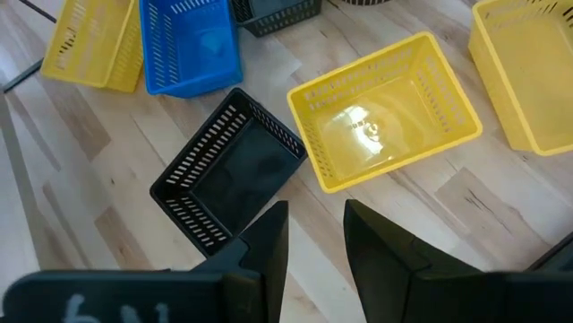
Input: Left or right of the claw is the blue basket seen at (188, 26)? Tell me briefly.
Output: Looks like left.
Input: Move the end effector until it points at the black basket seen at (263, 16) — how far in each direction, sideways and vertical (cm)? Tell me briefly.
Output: Just 4.3 centimeters left and 9.7 centimeters up.
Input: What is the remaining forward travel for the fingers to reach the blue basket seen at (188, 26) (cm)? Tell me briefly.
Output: 35.8 centimeters or so.
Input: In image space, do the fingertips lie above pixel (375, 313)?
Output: Yes.
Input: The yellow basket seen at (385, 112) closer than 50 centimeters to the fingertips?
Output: yes
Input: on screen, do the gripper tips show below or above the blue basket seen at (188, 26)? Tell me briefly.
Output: The gripper tips appear below the blue basket seen at (188, 26) in the picture.
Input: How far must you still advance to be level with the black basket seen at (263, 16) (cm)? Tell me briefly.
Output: Close to 28.1 centimeters.
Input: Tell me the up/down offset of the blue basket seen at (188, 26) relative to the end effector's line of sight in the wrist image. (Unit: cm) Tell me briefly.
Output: 9.4 centimeters up.
